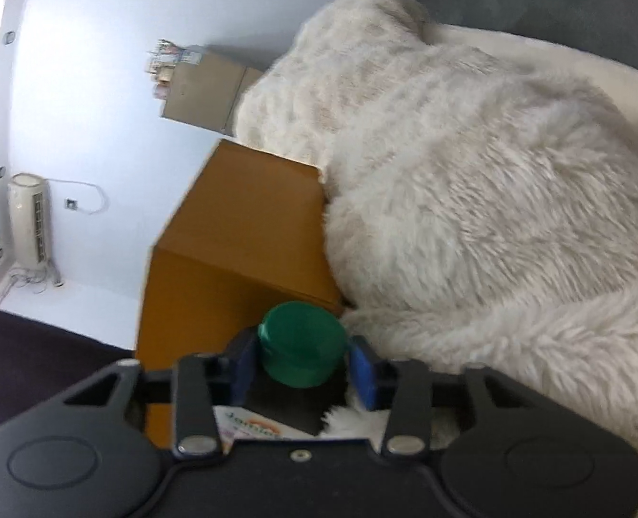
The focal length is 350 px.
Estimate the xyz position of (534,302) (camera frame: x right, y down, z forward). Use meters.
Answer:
(0.071, 0.014, 0.100)

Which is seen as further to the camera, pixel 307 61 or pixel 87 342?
pixel 87 342

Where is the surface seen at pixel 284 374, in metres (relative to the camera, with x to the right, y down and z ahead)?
(-0.012, 0.042, 0.124)

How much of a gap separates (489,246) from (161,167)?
7.792ft

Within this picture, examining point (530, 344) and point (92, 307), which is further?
point (92, 307)

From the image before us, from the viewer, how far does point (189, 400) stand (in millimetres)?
70

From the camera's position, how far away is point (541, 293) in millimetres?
99

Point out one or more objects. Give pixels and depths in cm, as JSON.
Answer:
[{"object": "orange box", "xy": [238, 253], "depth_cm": 21.1}]

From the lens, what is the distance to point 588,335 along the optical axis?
7.7cm

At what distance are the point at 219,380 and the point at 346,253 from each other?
13.5 cm

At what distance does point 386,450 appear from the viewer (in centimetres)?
5.6

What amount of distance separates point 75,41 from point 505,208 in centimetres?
249.4

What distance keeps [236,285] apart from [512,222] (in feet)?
0.48

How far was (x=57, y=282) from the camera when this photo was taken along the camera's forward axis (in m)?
2.50

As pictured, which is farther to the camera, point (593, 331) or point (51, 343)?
point (51, 343)

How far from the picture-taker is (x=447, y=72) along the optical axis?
225mm

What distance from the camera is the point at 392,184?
179mm

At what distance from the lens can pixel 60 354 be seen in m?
1.98
